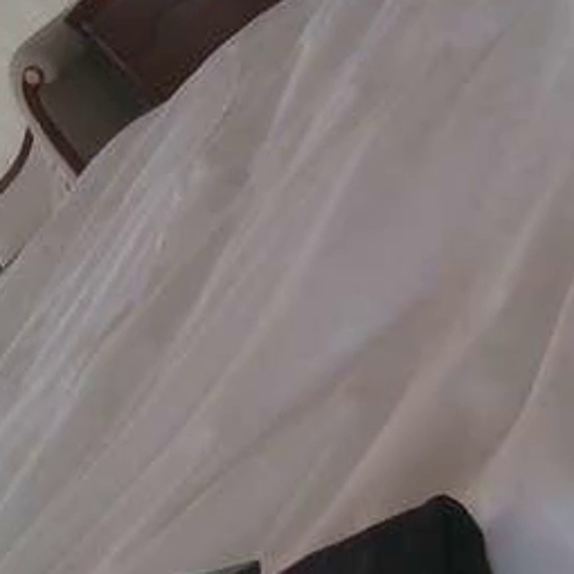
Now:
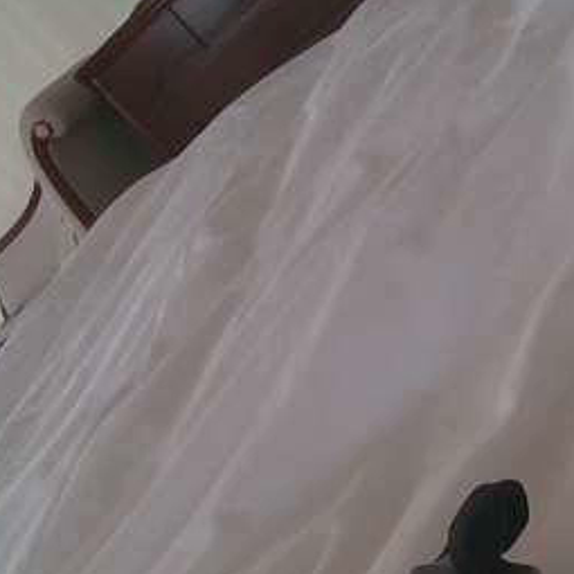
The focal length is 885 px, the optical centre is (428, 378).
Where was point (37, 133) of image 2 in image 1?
[27, 79]
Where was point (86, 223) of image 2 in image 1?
[77, 169]
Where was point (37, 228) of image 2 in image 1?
[29, 176]
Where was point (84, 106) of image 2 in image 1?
[75, 51]
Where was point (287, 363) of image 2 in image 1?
[284, 275]
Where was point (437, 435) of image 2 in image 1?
[433, 329]
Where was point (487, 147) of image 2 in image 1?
[483, 61]
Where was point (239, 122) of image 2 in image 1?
[234, 59]
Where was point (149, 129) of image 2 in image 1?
[142, 76]
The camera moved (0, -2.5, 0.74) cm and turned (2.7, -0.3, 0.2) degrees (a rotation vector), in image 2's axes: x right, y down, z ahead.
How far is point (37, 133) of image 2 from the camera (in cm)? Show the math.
Same point in image 1: (27, 79)
Lens distortion: small
Corrected for the turn = (27, 79) rotated by (-2.7, 0.3, -0.2) degrees = (37, 127)
Parallax in y = 127 - 133 = -6 px, too small to triangulate
Depth ≈ 272.2 cm
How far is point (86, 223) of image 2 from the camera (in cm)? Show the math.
Same point in image 1: (77, 169)
Lens distortion: small
Corrected for the turn = (77, 169) rotated by (-2.7, 0.3, -0.2) degrees = (85, 214)
Parallax in y = 214 - 223 = -9 px, too small to triangulate
Depth ≈ 289.5 cm
